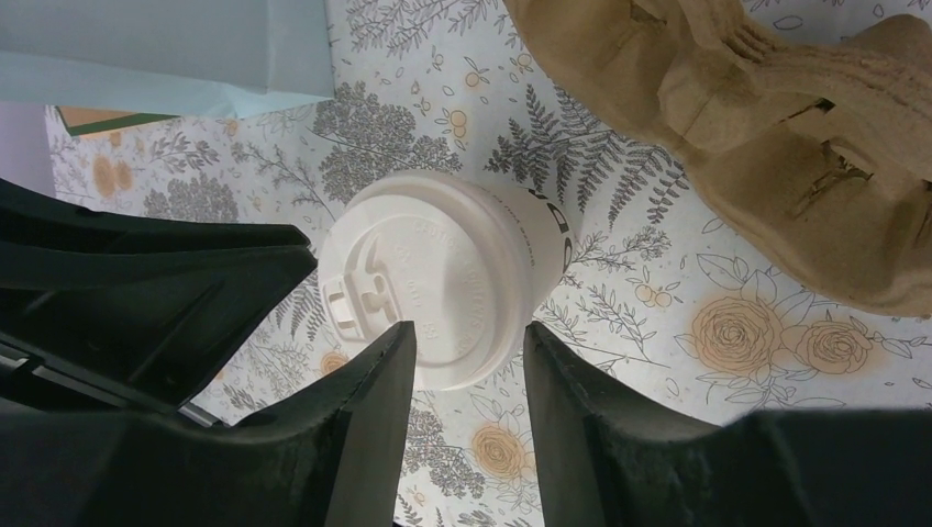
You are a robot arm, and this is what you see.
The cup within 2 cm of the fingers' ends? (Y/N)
N

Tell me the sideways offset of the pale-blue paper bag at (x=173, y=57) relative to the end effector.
left 15.3 cm

